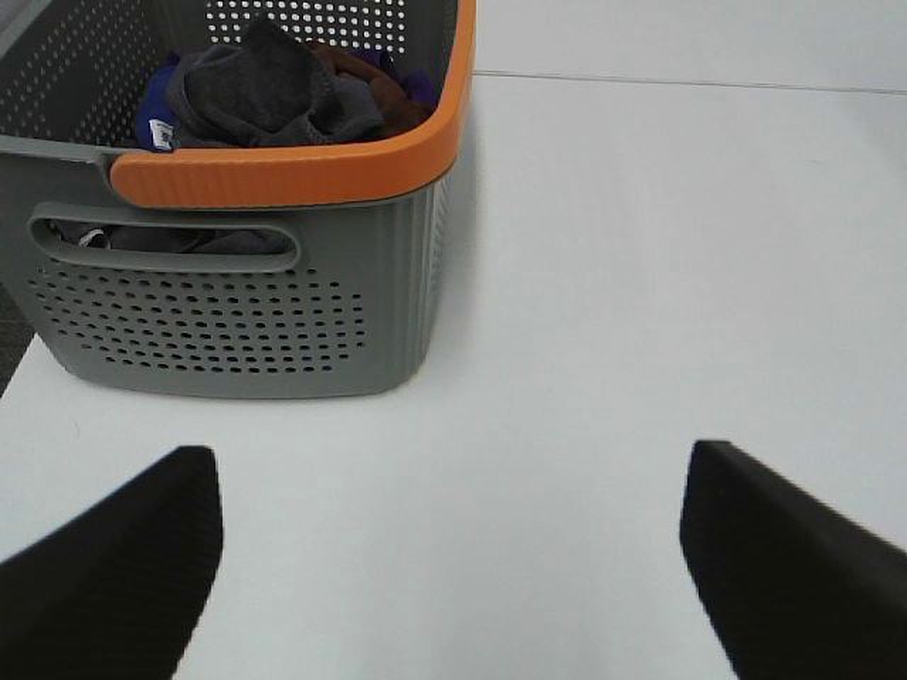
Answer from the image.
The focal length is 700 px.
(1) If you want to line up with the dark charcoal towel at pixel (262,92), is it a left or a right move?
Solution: left
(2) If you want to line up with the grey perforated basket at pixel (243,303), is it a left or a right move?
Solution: left
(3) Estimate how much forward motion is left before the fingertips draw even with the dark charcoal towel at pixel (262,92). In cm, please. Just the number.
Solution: 38.5
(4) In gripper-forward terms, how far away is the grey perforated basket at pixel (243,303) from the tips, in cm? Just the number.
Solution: 23.1
